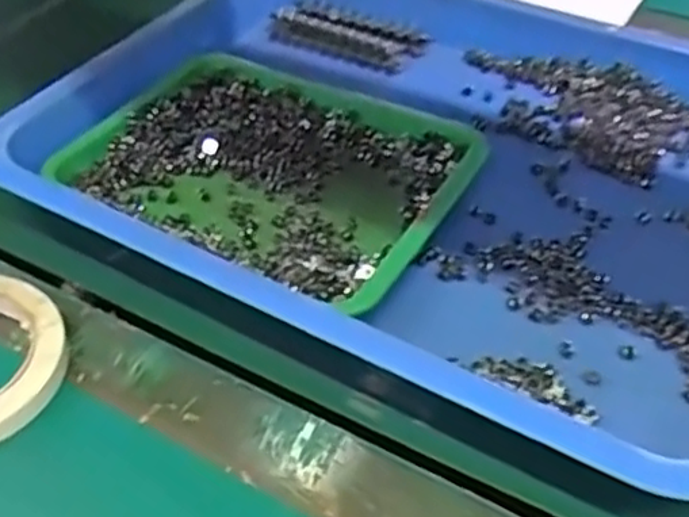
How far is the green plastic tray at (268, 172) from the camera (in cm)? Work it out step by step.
Edge pixels: (44, 172), (485, 141)
Physical size ≈ 25.7 cm
Size in pixels = sqrt((485 - 44)^2 + (172 - 141)^2) = 442 px
Focal length ≈ 830 px
Distance = focal length * physical size / size in pixels = 830 * 25.7 / 442 = 48.3 cm
